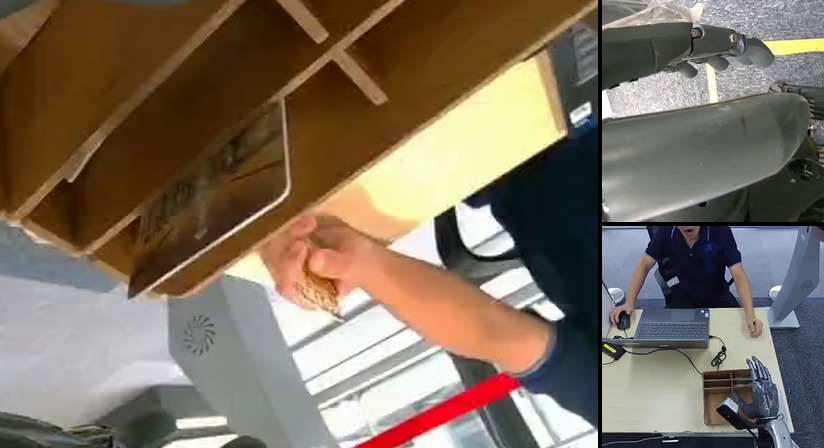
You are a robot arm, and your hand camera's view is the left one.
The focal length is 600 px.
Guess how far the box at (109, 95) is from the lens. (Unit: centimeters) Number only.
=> 15.5
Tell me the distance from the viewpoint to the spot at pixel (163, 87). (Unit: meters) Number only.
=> 0.180
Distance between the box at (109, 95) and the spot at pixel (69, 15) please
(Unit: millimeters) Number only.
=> 40
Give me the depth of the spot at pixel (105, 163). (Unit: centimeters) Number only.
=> 18.5
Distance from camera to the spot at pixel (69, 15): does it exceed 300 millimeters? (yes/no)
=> No
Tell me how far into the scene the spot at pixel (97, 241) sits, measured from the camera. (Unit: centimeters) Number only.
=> 17.9
